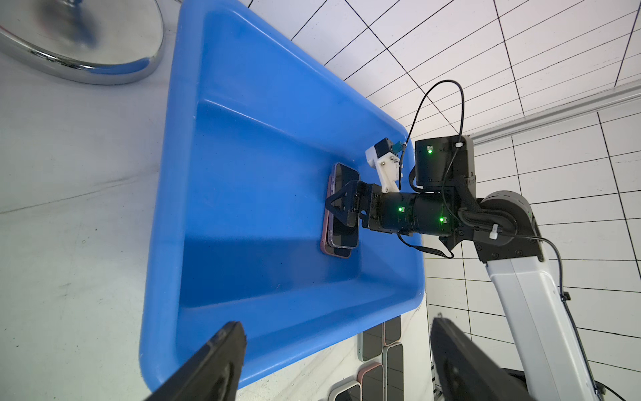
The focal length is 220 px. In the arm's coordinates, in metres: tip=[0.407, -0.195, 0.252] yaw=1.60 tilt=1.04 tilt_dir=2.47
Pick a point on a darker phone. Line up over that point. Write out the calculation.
Darker phone: at (341, 234)
Where the gripper would land: (175, 287)
Error right in the image ~ 0.245 m
Error up in the image ~ 0.070 m
Image right, in the arm's axes = (cos(yaw), sin(yaw)) = (cos(1.60), sin(1.60)) = (-0.029, 1.000)
Image up, in the arm's axes = (-sin(yaw), cos(yaw)) = (-1.000, -0.029)
Move = error right * image right + error up * image up = 0.245 * (-0.029, 1.000) + 0.070 * (-1.000, -0.029) = (-0.077, 0.243) m
New position = tip + move = (0.407, -0.195) + (-0.077, 0.243) = (0.330, 0.048) m
Length of the move = sqrt((-0.077)**2 + 0.243**2) = 0.255 m
Already lined up (within 0.02 m)? 0.255 >= 0.02, so no
